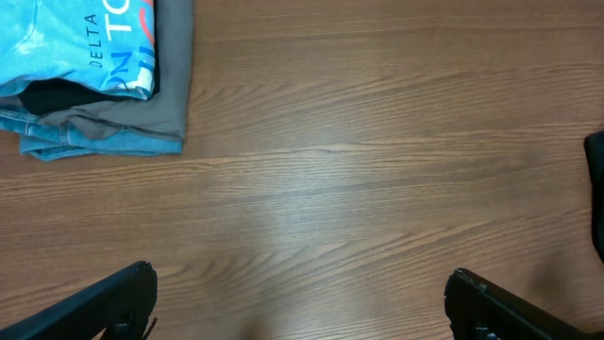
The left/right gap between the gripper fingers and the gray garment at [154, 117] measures 8.6 inches to the left.
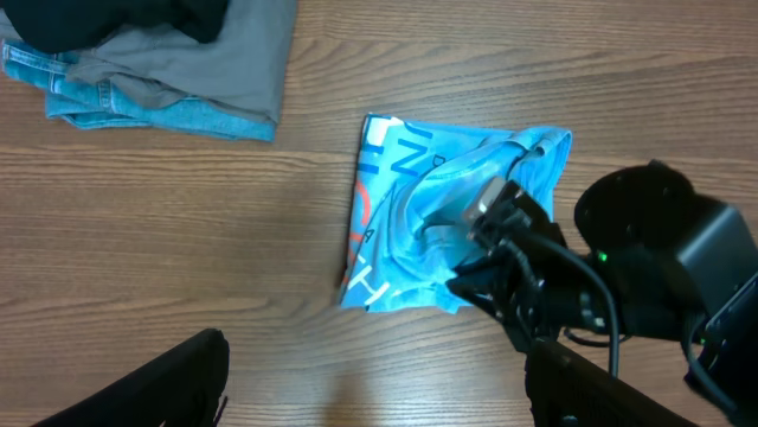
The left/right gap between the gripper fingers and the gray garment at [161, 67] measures 7.7 inches to the left.
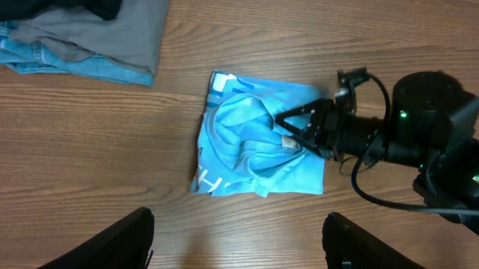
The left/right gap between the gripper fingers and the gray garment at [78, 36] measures 8.6 inches to the left.
